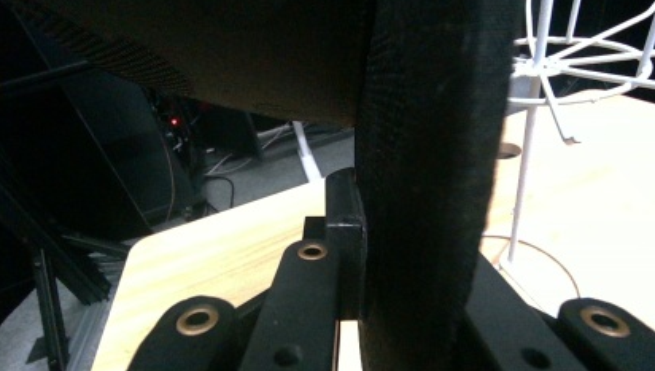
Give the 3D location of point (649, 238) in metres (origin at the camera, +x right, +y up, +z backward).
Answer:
(0.311, -0.051, -0.328)

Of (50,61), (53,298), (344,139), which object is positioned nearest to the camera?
(50,61)

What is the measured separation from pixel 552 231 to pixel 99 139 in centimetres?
135.5

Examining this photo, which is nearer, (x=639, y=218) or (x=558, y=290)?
(x=558, y=290)

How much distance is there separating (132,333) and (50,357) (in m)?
1.046

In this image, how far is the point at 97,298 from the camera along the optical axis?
1.326 m

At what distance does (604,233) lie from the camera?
0.344 meters

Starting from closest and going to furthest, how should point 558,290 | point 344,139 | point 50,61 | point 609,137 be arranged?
point 558,290
point 609,137
point 50,61
point 344,139

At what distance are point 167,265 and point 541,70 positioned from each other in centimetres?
45.0

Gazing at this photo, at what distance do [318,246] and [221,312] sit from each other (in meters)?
0.026

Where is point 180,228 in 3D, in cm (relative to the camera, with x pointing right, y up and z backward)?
(-21.9, -6.4, -51.4)

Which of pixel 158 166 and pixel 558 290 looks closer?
pixel 558 290

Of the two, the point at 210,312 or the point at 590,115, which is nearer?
the point at 210,312

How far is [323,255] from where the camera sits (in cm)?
7.6

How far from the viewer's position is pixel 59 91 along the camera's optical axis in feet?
3.438

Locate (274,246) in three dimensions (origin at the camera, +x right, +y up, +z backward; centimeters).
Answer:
(-6.7, -7.6, -43.7)

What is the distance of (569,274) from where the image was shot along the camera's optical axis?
31.1 cm

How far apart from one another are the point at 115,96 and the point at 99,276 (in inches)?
27.46

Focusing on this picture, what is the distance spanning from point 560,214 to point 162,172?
132.8 cm

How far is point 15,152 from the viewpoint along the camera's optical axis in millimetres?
1088

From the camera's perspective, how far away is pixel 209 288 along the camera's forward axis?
399 millimetres

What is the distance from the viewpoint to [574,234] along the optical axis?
34.9cm

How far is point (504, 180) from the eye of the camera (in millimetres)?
445
